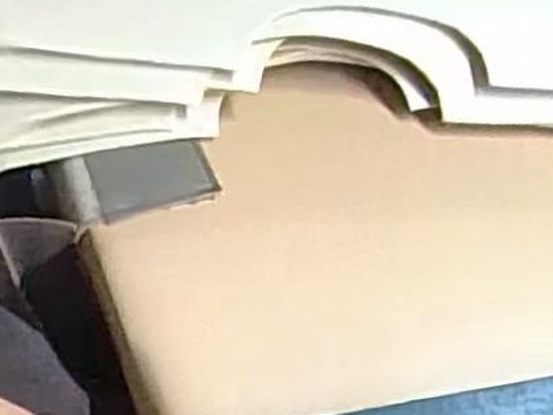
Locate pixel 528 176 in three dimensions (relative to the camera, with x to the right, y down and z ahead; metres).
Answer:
(0.129, -0.015, 0.485)

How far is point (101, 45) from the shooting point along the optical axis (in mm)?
464

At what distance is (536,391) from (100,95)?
0.255m

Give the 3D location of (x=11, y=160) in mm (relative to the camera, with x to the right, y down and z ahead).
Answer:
(-138, -25, 464)

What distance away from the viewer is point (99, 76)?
0.465 metres

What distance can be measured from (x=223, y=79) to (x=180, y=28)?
0.034m

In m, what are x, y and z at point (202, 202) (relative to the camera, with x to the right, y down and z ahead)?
(-0.038, -0.002, 0.457)

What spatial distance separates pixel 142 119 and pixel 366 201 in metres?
0.123

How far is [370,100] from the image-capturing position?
1.666 feet

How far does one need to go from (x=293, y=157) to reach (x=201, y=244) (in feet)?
0.244

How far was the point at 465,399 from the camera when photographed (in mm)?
366

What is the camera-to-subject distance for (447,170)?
1.593ft

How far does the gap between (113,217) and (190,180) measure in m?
0.045

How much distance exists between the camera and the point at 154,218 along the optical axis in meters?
0.446

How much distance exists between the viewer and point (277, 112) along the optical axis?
496mm

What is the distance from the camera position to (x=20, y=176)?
0.463 meters

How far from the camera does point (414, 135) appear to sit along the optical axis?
503mm

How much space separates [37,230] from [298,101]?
15.7 cm
